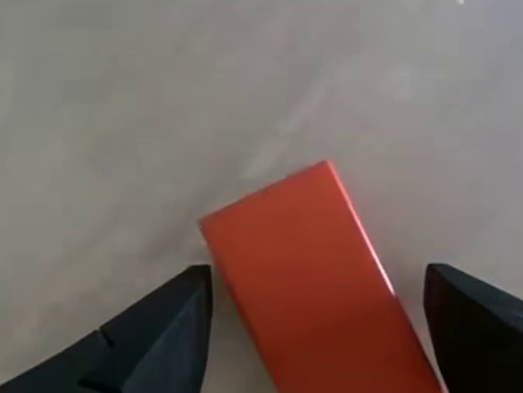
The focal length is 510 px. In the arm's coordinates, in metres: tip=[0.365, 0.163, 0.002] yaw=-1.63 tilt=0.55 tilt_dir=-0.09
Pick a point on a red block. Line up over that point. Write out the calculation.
Red block: pixel (323, 336)
Going straight down, the gripper lands at: (330, 291)
Offset right in the picture: about -0.004 m
Offset up in the picture: about -0.008 m
Picture right, in the arm's axes = (cos(yaw), sin(yaw)) = (cos(-1.63), sin(-1.63)) = (-0.059, -0.998)
Picture up, in the arm's axes = (-sin(yaw), cos(yaw)) = (0.998, -0.059)
Move = offset right * picture right + offset up * picture up = -0.004 * (-0.059, -0.998) + (-0.008) * (0.998, -0.059) = (-0.008, 0.004) m
Target = tip + move = (0.365, 0.163) + (-0.008, 0.004) = (0.357, 0.167) m
Length of the move = sqrt((-0.008)^2 + 0.004^2) = 0.009 m
Lined up to begin with (within 0.02 m)? 0.009 < 0.02, so yes
